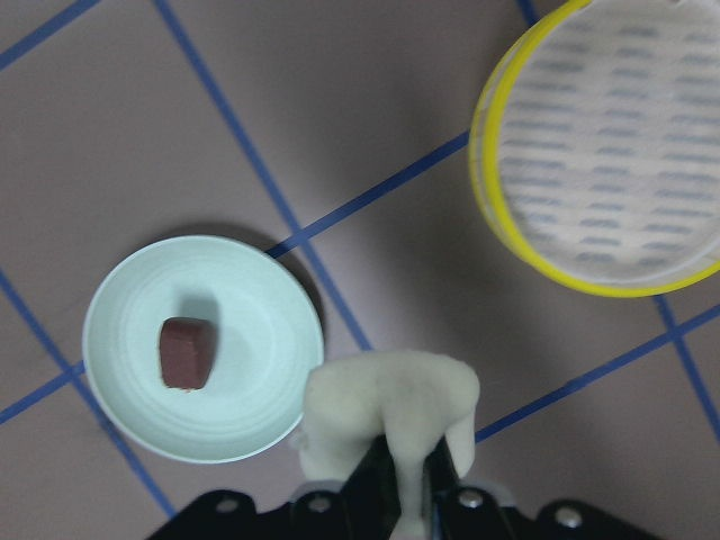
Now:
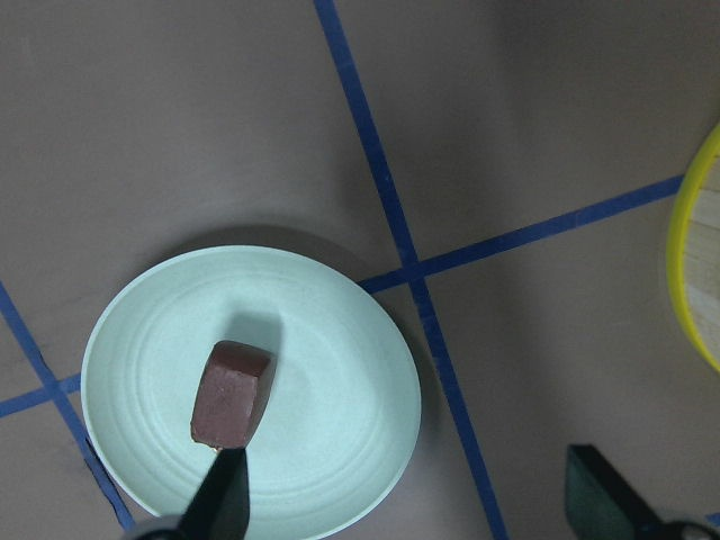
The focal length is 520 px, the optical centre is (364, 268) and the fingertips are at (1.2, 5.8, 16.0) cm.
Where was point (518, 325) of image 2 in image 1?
[382, 259]
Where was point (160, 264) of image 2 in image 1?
[122, 262]
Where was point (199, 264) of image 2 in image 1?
[150, 259]
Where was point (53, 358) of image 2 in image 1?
[65, 350]
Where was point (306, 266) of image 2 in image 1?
[224, 246]
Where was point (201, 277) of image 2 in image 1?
[154, 269]
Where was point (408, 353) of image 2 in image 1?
[308, 298]
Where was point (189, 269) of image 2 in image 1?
[144, 263]
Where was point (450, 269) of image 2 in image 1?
[325, 229]
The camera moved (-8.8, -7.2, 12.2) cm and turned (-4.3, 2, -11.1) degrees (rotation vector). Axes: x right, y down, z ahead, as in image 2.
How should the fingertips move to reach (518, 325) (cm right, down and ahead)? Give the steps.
Match in image 1: (382, 259)
Lens distortion: small
Without the rotation = (382, 259) rotated by (4.3, -2, 11.1) degrees = (369, 222)
Parallax in x = 369 - 518 = -149 px
Pixels from centre = 369 - 364 = 5 px
Depth = (focal length * move right - pixels from centre * move ahead) / parallax = (520 * (-8.8) - 5 * 12.2) / (-149) = (-4576 - 61) / (-149) = -4637 / (-149) = 31.1 cm
Right of the camera = (x - centre x) * depth / focal length = (518 - 364) * 31.1 / 520 = 9.2 cm
Down from the camera = (y - centre y) * depth / focal length = (325 - 268) * 31.1 / 520 = 3.4 cm
Offset = (right, down, depth) - fingertips = (9.2, 3.4, 31.1) - (1.2, 5.8, 16.0) = (8.0, -2.4, 15.1) cm
Between the fingers? no
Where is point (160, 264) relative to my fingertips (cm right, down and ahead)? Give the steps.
Match in image 1: (122, 262)
Lens distortion: small
Without the rotation = (122, 262) rotated by (4.3, -2, 11.1) degrees = (107, 173)
Parallax in y = 173 - 264 = -91 px
Pixels from centre = 173 - 268 = -95 px
Depth = (focal length * move down - pixels from centre * move ahead) / parallax = (520 * (-7.2) - (-95) * 12.2) / (-91) = (-3744 - (-1159)) / (-91) = -2585 / (-91) = 28.4 cm
Right of the camera = (x - centre x) * depth / focal length = (160 - 364) * 28.4 / 520 = -11.1 cm
Down from the camera = (y - centre y) * depth / focal length = (264 - 268) * 28.4 / 520 = -0.2 cm
Offset = (right, down, depth) - fingertips = (-11.1, -0.2, 28.4) - (1.2, 5.8, 16.0) = (-12.3, -6.0, 12.4) cm
Between the fingers? no
